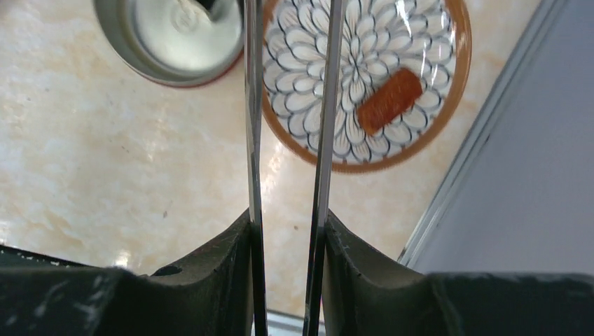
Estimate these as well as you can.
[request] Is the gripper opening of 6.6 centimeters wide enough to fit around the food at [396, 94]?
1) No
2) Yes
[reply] 2)
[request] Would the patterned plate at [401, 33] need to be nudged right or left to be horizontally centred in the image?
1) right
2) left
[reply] 2)
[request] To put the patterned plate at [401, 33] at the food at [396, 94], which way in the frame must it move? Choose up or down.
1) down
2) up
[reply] 1)
